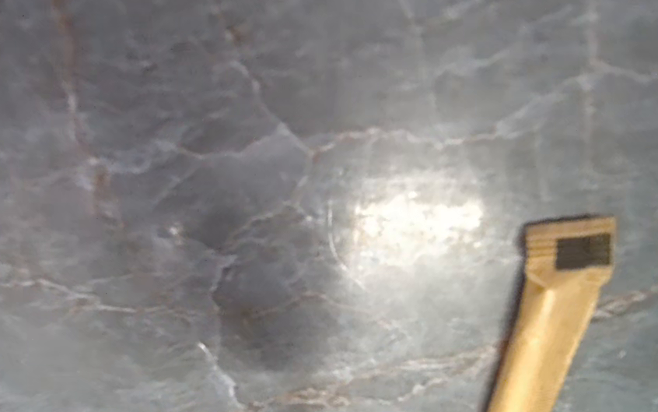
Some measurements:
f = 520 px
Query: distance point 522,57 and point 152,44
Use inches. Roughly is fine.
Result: Best guess: 2 in.
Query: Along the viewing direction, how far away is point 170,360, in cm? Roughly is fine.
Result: Estimated at 10 cm.
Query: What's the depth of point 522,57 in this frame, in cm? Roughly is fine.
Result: About 7 cm.
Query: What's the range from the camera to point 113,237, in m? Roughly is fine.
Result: Somewhere near 0.08 m.
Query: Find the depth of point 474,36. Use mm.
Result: Estimated at 72 mm.
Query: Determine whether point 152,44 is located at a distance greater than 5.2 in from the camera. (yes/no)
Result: No.
